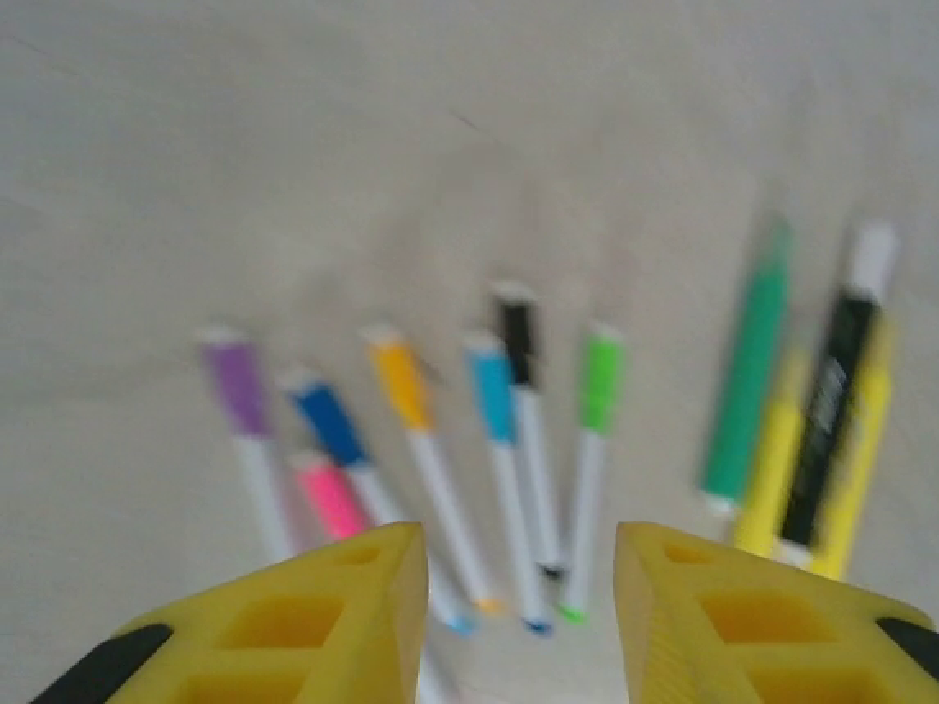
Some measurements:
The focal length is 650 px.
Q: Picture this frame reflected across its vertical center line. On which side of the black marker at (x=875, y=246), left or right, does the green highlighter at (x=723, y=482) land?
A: right
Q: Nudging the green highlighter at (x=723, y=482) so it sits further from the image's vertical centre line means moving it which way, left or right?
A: right
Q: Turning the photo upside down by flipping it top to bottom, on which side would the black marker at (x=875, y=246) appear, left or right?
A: right
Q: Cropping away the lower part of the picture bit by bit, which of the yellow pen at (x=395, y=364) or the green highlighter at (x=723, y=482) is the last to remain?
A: the yellow pen
